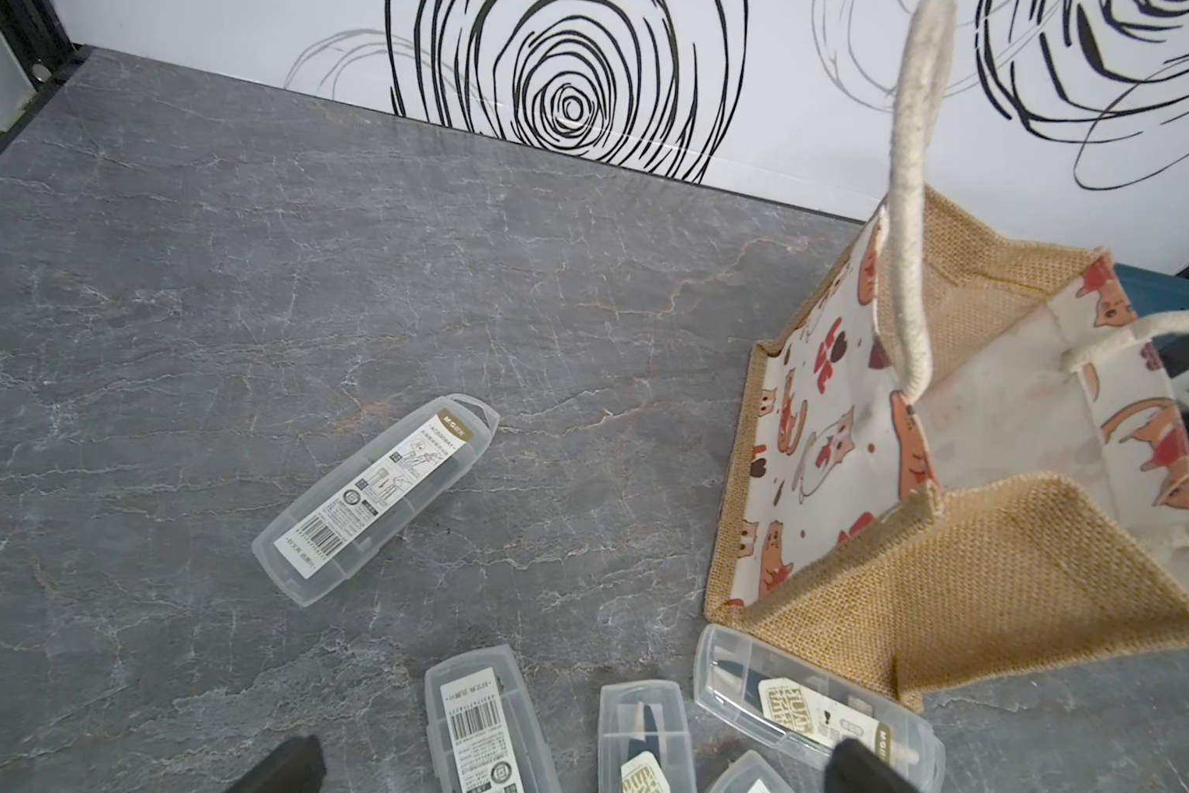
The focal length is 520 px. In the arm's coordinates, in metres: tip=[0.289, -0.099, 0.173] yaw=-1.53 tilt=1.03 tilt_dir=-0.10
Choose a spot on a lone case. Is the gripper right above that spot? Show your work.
Lone case: at (380, 501)
Going straight down, the gripper lands at: (491, 779)
Gap right in the image ≈ -0.065 m
Gap up in the image ≈ 0.116 m
Image right, in the arm's axes = (cos(yaw), sin(yaw)) = (cos(-1.53), sin(-1.53)) = (0.041, -0.999)
Image up, in the arm's axes = (-sin(yaw), cos(yaw)) = (0.999, 0.041)
Move = gap right × image right + gap up × image up = -0.065 × (0.041, -0.999) + 0.116 × (0.999, 0.041) = (0.113, 0.070) m
Target = tip + move = (0.289, -0.099) + (0.113, 0.070) = (0.402, -0.029) m
Length of the move = √(0.113² + 0.070²) = 0.133 m
Lined up (within 0.02 m)? 0.133 ≥ 0.02, so no
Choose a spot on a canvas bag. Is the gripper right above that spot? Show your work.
Canvas bag: at (981, 569)
Going straight down, the gripper lands at: (491, 779)
Gap right in the image ≈ 0.202 m
Gap up in the image ≈ 0.075 m
Image right, in the arm's axes = (cos(yaw), sin(yaw)) = (cos(-1.53), sin(-1.53)) = (0.041, -0.999)
Image up, in the arm's axes = (-sin(yaw), cos(yaw)) = (0.999, 0.041)
Move = gap right × image right + gap up × image up = 0.202 × (0.041, -0.999) + 0.075 × (0.999, 0.041) = (0.083, -0.199) m
Target = tip + move = (0.289, -0.099) + (0.083, -0.199) = (0.372, -0.298) m
Length of the move = √(0.083² + (-0.199)²) = 0.216 m
Lined up (within 0.02 m)? 0.216 ≥ 0.02, so no
